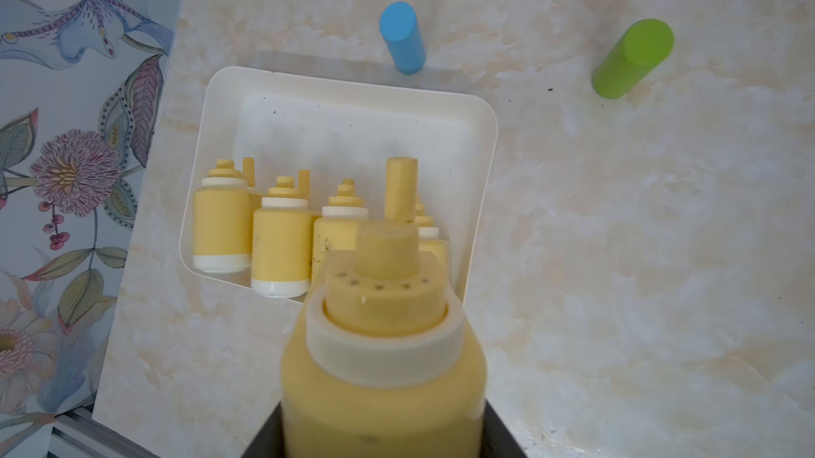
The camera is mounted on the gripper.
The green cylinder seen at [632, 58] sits 218 millimetres from the camera.
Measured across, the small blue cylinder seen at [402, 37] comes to 29 millimetres.
